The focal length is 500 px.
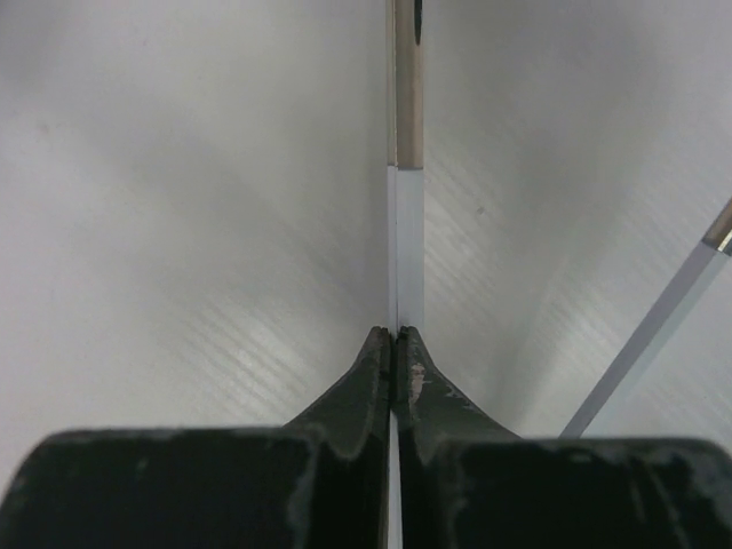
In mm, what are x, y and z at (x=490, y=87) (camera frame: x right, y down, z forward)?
(37, -55, 143)

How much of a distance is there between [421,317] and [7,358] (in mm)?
127

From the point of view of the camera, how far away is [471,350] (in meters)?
0.155

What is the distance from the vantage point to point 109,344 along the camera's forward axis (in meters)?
0.157

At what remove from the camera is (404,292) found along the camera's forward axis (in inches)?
6.00

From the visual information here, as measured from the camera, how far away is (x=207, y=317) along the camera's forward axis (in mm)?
155

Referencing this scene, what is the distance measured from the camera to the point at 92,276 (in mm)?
153

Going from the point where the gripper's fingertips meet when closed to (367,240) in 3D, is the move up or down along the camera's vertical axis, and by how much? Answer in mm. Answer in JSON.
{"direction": "up", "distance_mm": 29}

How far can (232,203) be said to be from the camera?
0.149 meters

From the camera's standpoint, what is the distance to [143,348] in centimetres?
15.7

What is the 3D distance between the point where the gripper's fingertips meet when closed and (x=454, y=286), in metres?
0.024

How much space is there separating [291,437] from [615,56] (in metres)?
0.153

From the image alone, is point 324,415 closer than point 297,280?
Yes

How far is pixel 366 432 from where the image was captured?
74mm

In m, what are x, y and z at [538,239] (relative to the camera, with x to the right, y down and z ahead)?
(0.053, -0.011, 0.150)

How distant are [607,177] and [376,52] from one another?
0.259 feet

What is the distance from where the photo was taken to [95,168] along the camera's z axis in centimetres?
14.9

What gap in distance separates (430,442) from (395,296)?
85mm

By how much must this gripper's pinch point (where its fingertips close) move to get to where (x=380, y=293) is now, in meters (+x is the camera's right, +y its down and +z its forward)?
(-0.005, -0.013, 0.004)

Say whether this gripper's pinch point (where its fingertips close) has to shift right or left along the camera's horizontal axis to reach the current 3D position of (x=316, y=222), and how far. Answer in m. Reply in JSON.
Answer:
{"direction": "left", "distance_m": 0.024}

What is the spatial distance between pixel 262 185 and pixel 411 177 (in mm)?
44

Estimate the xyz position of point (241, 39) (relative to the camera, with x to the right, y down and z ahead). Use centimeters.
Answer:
(-3.5, -6.7, 14.2)

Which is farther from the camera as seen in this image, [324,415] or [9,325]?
[9,325]

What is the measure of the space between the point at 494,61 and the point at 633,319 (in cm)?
9.2
